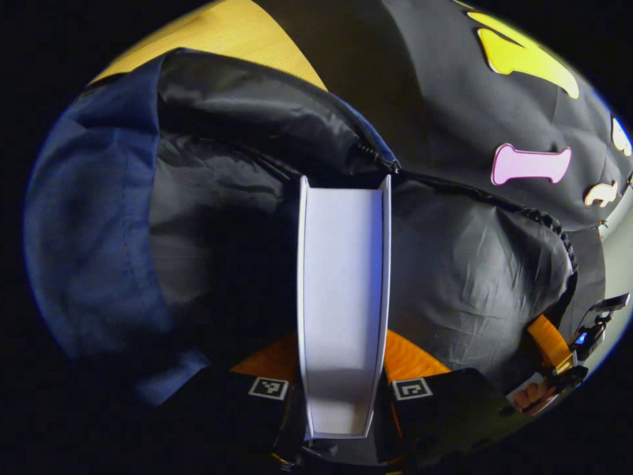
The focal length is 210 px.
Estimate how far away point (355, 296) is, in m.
0.089
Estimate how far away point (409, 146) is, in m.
0.444
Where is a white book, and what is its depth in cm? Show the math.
Position in the image: (342, 277)
Opposite edges: (297, 307), (388, 308)
Span in pixels = sqrt((388 - 297)^2 + (308 - 307)^2) = 91 px
Real span ≈ 4.0 cm
Depth = focal length * real span / span in pixels = 210 * 4.0 / 91 = 9.2 cm
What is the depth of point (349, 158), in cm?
15.0
